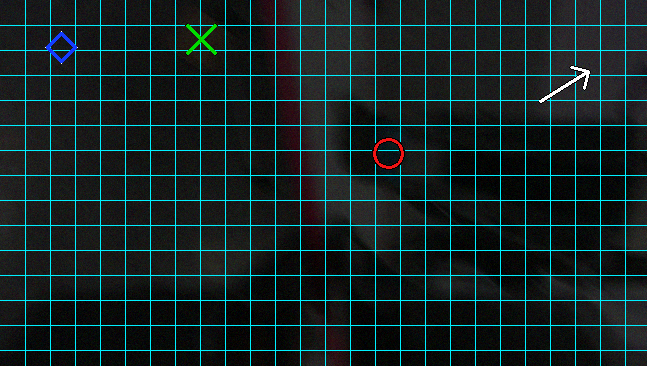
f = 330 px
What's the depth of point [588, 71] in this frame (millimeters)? 644
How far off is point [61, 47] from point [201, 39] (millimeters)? 86
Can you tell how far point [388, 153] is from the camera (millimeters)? 162
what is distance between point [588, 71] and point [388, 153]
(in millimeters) 714
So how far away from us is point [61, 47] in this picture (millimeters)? 210
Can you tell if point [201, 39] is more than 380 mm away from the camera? no
